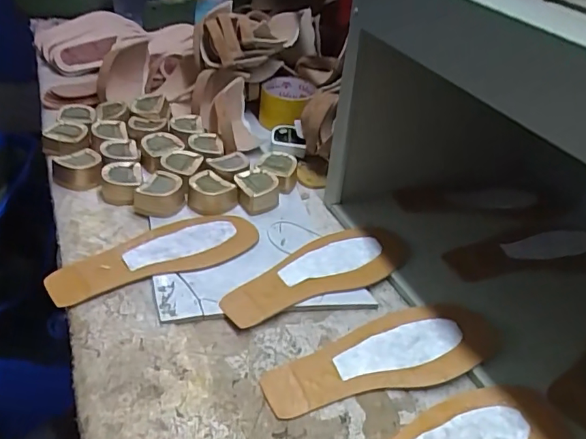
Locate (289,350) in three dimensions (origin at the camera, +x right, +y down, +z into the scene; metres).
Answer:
(-0.003, 0.115, 0.437)

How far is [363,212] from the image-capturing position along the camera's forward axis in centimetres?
58.5

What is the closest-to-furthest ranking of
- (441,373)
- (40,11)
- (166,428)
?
(166,428) → (441,373) → (40,11)

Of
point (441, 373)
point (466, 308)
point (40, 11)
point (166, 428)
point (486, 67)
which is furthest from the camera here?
point (40, 11)

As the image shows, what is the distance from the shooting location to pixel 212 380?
405mm

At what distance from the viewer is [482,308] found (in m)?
0.474

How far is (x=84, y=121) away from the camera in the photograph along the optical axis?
65.7cm

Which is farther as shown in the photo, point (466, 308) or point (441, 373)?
point (466, 308)

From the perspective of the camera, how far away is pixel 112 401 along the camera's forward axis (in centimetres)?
37.9

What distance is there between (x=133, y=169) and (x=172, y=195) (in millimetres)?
78

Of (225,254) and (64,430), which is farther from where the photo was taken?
(225,254)

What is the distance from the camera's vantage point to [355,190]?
60.2 centimetres

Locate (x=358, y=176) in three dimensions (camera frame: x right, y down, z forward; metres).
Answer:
(0.078, -0.050, 0.590)

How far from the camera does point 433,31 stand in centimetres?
49.5

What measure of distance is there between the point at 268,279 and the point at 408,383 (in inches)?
6.31

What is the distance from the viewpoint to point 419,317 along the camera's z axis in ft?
1.510

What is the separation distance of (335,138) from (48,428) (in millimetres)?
429

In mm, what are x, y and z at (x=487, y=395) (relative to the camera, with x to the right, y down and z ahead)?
(157, 142, 403)

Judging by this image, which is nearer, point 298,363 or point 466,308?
point 298,363

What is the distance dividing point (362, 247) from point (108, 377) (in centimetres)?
27.5

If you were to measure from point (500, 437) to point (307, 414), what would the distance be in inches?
5.74

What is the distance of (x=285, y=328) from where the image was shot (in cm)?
45.4

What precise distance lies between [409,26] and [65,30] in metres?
0.781
